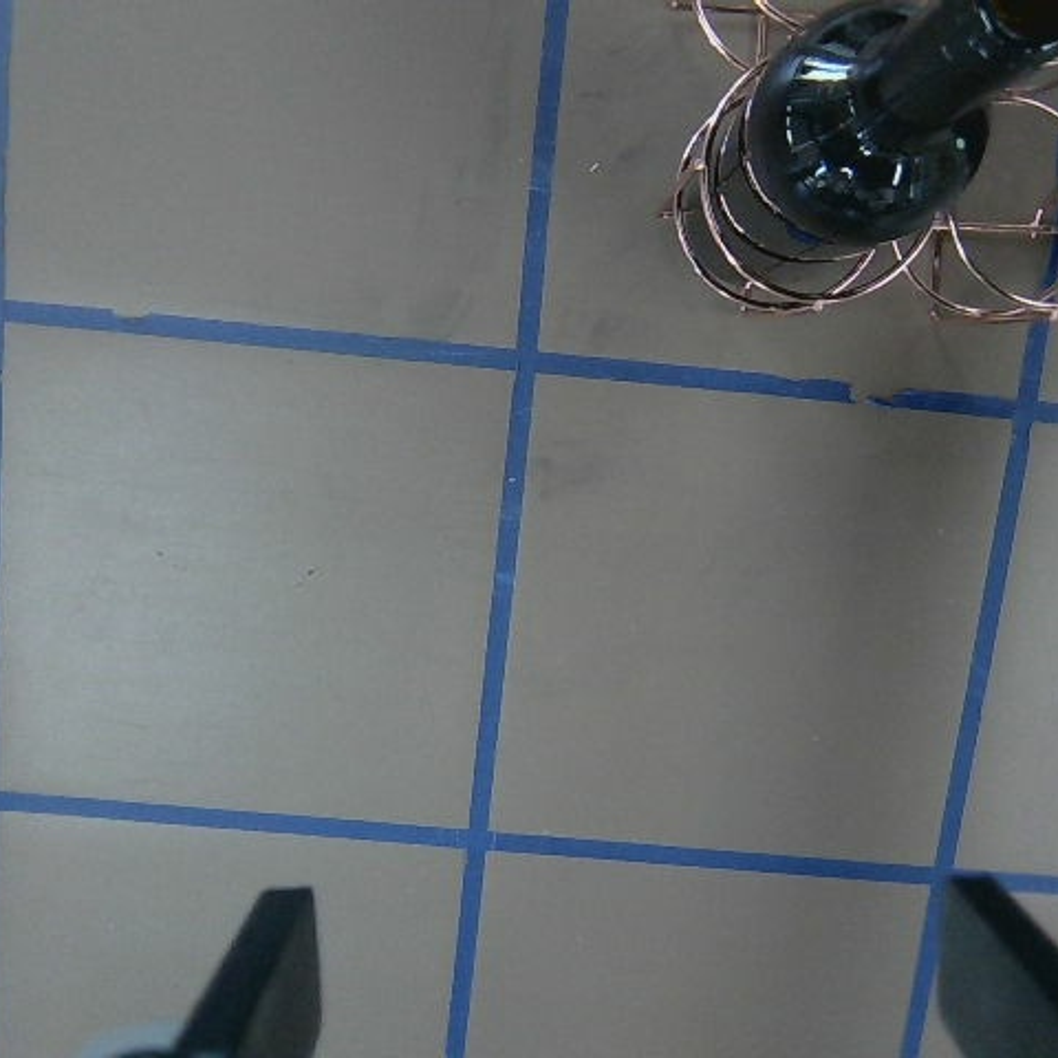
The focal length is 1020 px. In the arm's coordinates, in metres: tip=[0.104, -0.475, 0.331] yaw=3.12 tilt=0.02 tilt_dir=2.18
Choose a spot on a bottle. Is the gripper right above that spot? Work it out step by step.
Bottle: pixel (865, 115)
Going straight down, the gripper lands at: (562, 573)
Gap right in the image ≈ 0.081 m
Gap up in the image ≈ 0.158 m
Image right, in the arm's axes = (cos(yaw), sin(yaw)) = (cos(3.12), sin(3.12)) = (-1.000, 0.022)
Image up, in the arm's axes = (-sin(yaw), cos(yaw)) = (-0.022, -1.000)
Move = gap right × image right + gap up × image up = 0.081 × (-1.000, 0.022) + 0.158 × (-0.022, -1.000) = (-0.084, -0.156) m
Goal = tip + move = (0.104, -0.475) + (-0.084, -0.156) = (0.020, -0.631) m
Distance to move = √((-0.084)² + (-0.156)²) = 0.177 m
Lined up (within 0.02 m)? 0.177 ≥ 0.02, so no
